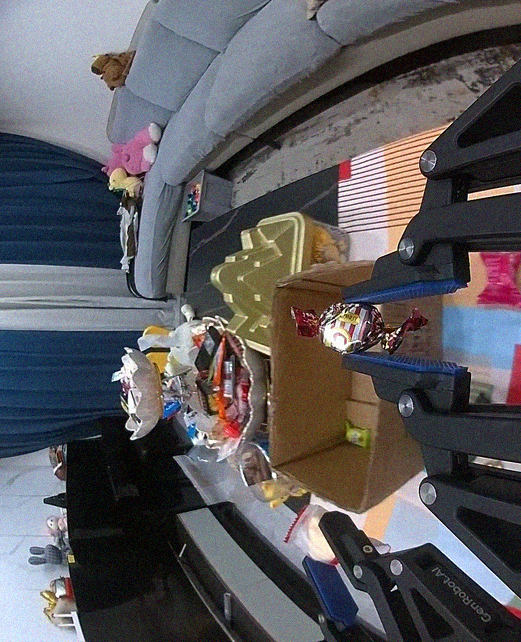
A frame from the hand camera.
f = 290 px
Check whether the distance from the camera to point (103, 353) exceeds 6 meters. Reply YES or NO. NO
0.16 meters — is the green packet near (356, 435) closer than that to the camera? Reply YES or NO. NO
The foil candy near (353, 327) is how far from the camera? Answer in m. The camera is 0.11 meters from the foil candy near (353, 327).
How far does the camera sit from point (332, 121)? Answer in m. It's about 0.96 meters away.
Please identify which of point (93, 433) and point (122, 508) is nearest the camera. Closer: point (122, 508)
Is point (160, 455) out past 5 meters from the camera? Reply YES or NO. NO
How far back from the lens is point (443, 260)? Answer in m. 0.07 meters from the camera.
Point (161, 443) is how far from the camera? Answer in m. Looks like 1.93 meters.
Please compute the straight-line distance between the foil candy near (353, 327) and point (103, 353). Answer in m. The distance is about 2.59 meters.
